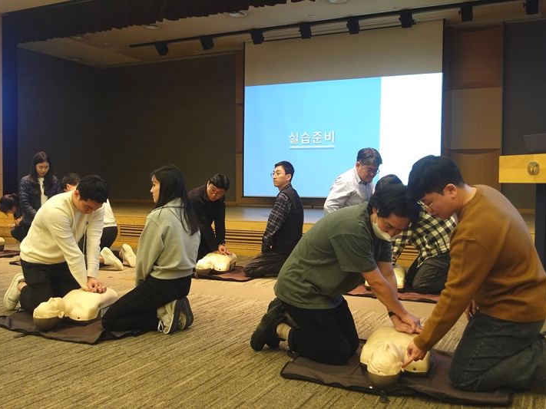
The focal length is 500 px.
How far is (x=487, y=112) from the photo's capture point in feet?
22.8

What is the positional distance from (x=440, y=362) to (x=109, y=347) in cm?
152

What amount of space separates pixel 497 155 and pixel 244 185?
3.84 meters

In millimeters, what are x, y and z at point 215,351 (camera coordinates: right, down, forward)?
(-270, 690, 2347)

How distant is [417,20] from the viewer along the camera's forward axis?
6770 mm

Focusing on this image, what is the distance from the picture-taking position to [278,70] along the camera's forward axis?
778cm

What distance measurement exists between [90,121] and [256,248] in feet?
19.9

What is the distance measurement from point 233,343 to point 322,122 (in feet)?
17.6

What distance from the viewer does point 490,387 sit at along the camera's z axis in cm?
182

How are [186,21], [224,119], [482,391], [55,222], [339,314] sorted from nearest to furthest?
[482,391]
[339,314]
[55,222]
[186,21]
[224,119]

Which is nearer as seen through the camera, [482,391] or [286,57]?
[482,391]

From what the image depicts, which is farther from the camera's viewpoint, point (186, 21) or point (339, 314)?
point (186, 21)

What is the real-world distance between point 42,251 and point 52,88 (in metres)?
7.51

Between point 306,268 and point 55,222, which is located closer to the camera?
point 306,268

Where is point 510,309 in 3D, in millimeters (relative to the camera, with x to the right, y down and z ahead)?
(852, 378, 1779)

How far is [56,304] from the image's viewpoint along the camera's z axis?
2589 millimetres

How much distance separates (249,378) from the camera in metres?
2.01

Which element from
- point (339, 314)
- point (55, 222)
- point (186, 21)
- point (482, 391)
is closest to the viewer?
point (482, 391)

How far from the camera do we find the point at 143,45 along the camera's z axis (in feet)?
28.2

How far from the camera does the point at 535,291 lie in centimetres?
177

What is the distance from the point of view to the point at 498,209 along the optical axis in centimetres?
172

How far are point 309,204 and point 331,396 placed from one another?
598 cm

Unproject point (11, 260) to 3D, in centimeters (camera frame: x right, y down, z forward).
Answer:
(-258, 55, 495)
